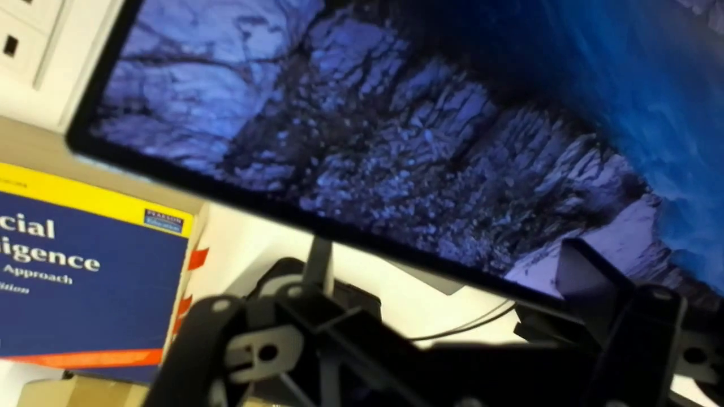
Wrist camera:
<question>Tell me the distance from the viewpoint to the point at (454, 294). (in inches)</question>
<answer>16.8in</answer>
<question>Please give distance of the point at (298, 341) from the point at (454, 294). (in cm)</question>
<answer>34.1cm</answer>
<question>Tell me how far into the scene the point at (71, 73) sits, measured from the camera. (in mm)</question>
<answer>256mm</answer>
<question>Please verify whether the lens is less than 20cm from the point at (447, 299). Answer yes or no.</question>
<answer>No</answer>
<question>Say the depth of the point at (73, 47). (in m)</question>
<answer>0.246m</answer>
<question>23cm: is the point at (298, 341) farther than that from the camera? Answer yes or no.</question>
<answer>No</answer>
